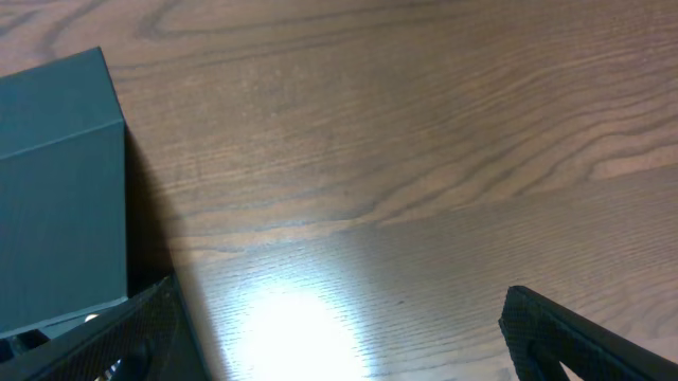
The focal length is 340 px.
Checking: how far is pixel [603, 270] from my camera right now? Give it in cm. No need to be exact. 36
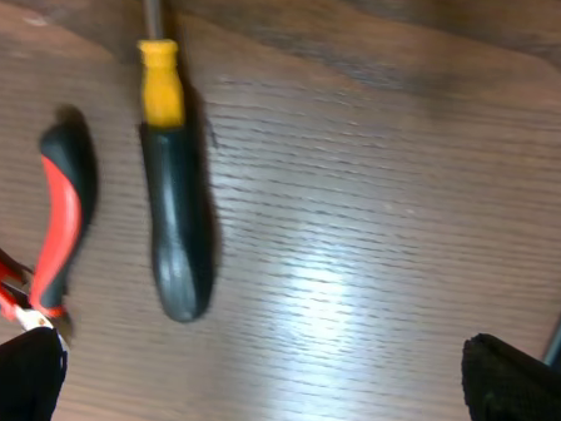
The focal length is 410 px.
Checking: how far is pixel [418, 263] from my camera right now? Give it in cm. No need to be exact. 16
